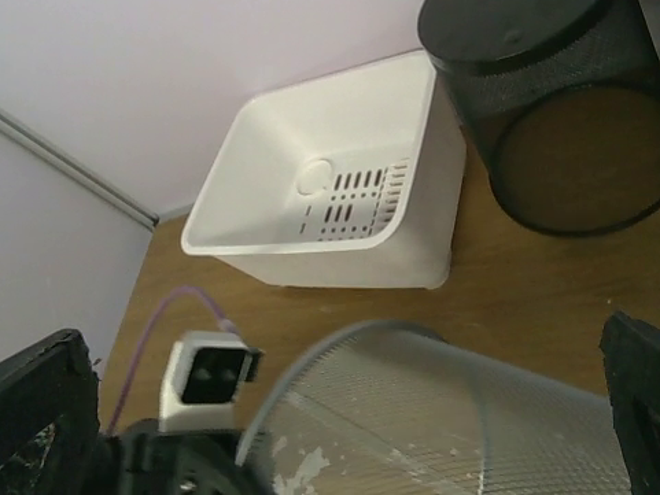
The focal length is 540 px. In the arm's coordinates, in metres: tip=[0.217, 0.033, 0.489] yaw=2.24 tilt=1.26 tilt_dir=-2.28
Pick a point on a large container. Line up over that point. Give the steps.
Large container: pixel (535, 39)
Going straight down, the gripper lands: below the picture
Gap right in the picture ~ 0.050 m
Gap up in the picture ~ 0.326 m
Picture right, in the arm's axes = (cos(yaw), sin(yaw)) = (cos(2.24), sin(2.24)) = (-0.620, 0.784)
Picture up, in the arm's axes = (-sin(yaw), cos(yaw)) = (-0.784, -0.620)
Move = gap right * picture right + gap up * picture up = 0.050 * (-0.620, 0.784) + 0.326 * (-0.784, -0.620) = (-0.287, -0.163) m
New position = tip + move = (0.217, 0.033) + (-0.287, -0.163) = (-0.070, -0.130) m
Length of the move = sqrt((-0.287)**2 + (-0.163)**2) = 0.330 m
Lined up already (within 0.02 m)? 0.330 >= 0.02, so no
